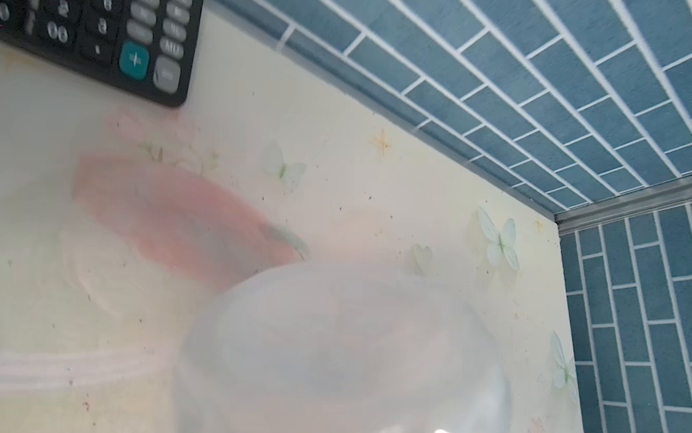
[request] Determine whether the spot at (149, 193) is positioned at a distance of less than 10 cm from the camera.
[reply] no
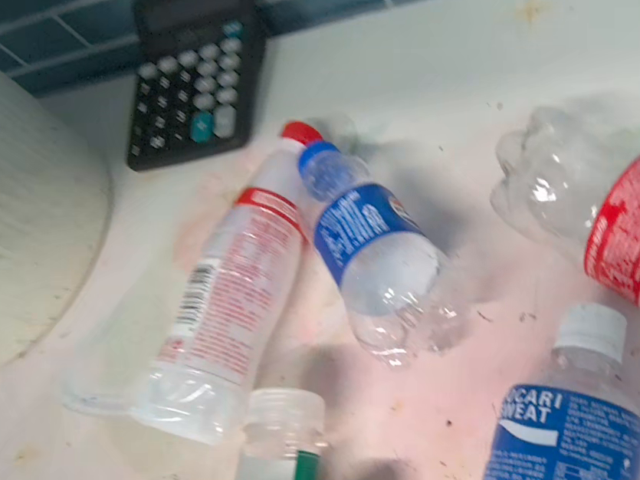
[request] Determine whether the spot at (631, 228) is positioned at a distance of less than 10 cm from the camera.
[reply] no
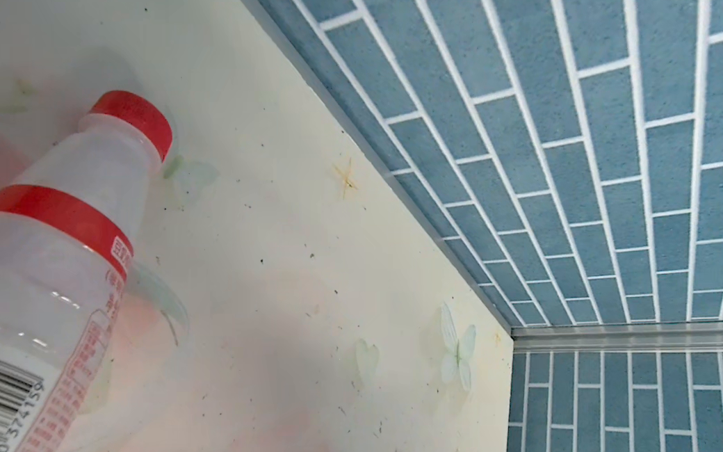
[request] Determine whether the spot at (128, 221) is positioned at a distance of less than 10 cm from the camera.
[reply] no
